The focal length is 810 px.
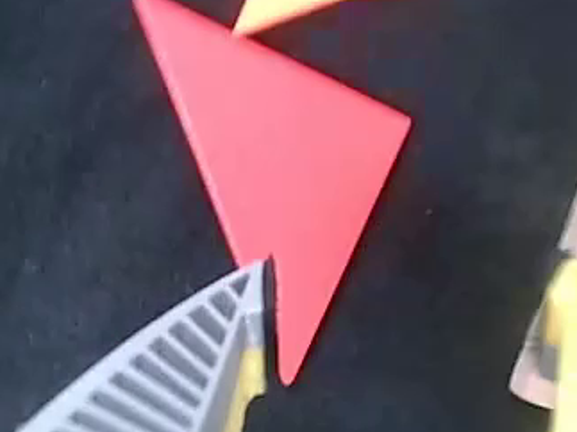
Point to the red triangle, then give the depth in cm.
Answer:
(277, 138), 19.5 cm

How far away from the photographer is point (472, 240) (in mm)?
203

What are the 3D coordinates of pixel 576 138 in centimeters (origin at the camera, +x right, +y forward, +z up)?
(7.3, 20.4, 2.0)

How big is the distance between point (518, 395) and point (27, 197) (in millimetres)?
129

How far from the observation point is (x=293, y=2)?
0.633ft

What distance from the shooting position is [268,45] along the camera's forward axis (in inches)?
7.61

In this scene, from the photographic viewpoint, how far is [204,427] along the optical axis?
0.097 meters

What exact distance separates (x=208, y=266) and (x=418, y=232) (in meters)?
0.053

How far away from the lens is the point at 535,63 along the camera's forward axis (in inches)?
7.98

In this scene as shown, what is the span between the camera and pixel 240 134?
0.194 m

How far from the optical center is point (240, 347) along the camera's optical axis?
0.367 feet

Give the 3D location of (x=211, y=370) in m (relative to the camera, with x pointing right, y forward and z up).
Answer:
(-0.010, 0.105, -0.019)

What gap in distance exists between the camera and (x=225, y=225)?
19.6cm

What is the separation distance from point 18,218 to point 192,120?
0.149 ft

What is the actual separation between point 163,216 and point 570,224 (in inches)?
4.01
